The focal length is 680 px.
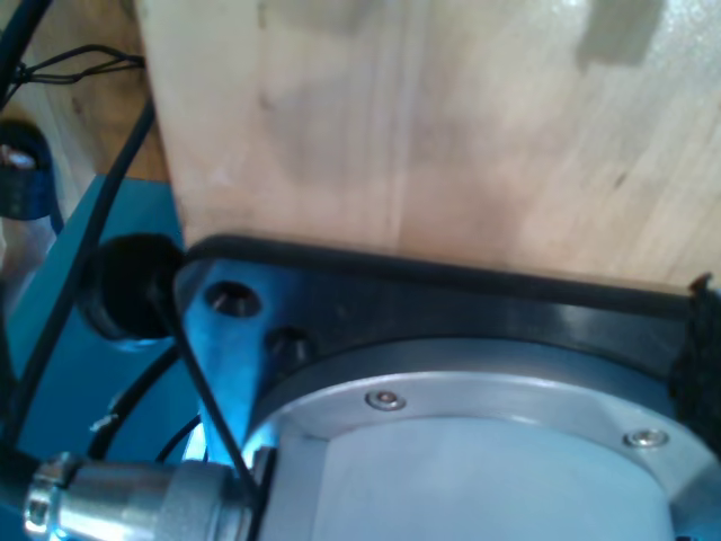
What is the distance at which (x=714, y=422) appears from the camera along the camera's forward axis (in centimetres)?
12.2

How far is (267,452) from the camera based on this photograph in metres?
0.15

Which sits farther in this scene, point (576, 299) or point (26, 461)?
point (26, 461)

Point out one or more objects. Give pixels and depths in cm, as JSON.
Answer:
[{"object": "wooden board", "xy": [429, 125], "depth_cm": 11.6}, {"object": "metal flange", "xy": [486, 450], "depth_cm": 13.4}]

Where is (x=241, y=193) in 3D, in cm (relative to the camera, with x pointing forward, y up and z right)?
(13.3, 1.6, -2.3)

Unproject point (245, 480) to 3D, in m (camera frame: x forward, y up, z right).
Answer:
(0.149, -0.044, -0.024)

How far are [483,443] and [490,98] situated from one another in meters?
0.07

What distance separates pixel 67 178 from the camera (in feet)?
3.81

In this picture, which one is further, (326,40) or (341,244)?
(341,244)

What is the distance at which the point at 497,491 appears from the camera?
0.13 meters

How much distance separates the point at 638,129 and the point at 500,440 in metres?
0.06

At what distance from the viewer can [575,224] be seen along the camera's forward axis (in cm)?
12.6

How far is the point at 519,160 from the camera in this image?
0.12 meters

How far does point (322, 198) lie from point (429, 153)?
0.91 inches

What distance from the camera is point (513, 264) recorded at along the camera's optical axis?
13.5 cm

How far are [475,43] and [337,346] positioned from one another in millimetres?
69

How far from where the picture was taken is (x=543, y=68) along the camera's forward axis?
10.6cm

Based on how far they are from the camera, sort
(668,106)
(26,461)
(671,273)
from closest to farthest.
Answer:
(668,106), (671,273), (26,461)
